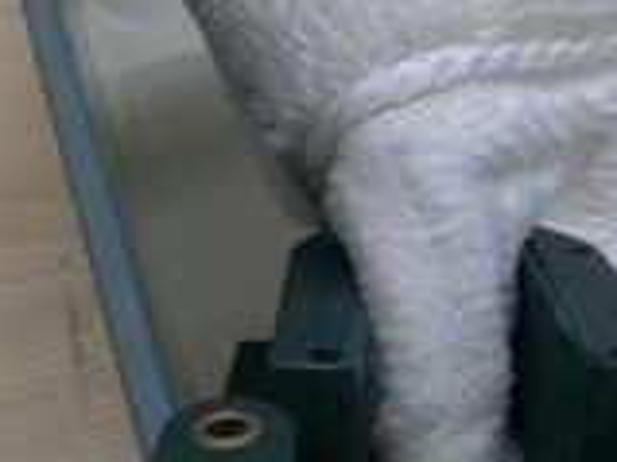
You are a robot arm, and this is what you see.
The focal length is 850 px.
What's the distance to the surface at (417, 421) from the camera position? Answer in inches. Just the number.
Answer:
3.5
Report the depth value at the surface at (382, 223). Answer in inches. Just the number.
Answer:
3.6
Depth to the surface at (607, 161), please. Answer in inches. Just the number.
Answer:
4.5
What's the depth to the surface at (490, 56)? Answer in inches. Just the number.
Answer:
3.9
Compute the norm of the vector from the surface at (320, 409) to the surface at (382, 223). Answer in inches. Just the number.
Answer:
0.9
